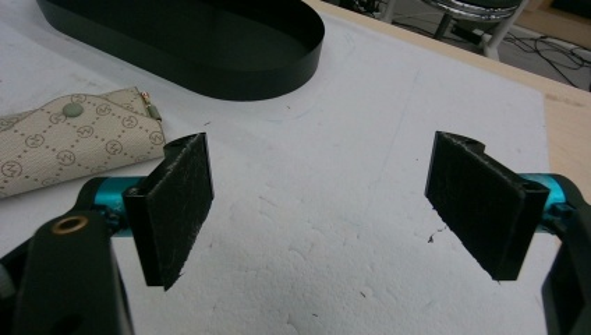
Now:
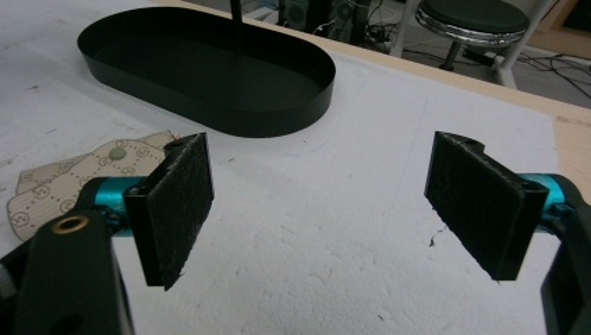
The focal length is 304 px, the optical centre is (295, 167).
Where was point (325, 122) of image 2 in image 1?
[311, 87]
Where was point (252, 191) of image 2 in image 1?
[230, 159]
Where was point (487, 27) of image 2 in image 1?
[479, 0]
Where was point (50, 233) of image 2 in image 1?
on the gripper
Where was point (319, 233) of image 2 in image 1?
[301, 205]
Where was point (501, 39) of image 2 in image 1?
[492, 14]
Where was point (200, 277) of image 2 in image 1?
hidden
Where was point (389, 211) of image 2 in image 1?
[376, 184]
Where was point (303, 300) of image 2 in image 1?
[281, 276]
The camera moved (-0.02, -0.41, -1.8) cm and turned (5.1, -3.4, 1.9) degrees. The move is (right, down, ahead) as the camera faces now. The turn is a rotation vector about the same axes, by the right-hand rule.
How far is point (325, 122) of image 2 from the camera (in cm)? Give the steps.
In image 1: (311, 87)
Lens distortion: small
Corrected for the turn = (311, 87) rotated by (-5.1, 3.4, -1.9) degrees = (327, 114)
Shift in y = 114 − 122 = -8 px, too small to triangulate
Estimated depth ≈ 29.5 cm
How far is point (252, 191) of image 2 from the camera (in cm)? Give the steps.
In image 1: (230, 159)
Lens distortion: small
Corrected for the turn = (230, 159) rotated by (-5.1, 3.4, -1.9) degrees = (249, 188)
Shift in x = 249 − 252 = -3 px, too small to triangulate
Estimated depth ≈ 23.1 cm
